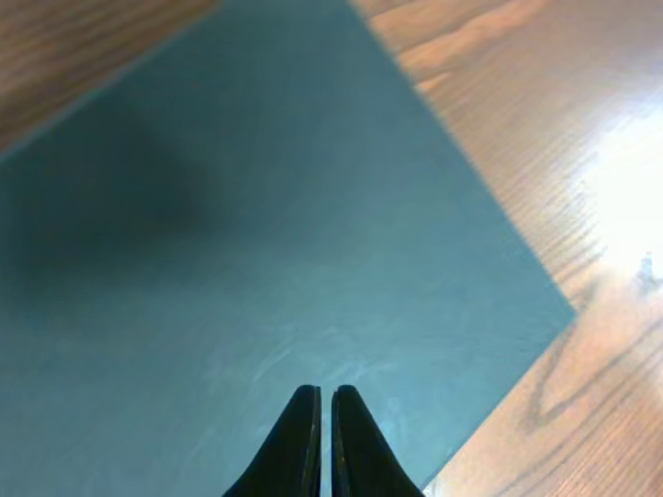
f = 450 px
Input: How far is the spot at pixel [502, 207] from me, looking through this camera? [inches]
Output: 11.6 in.
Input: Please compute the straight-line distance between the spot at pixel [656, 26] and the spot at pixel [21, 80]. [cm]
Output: 42.0 cm.
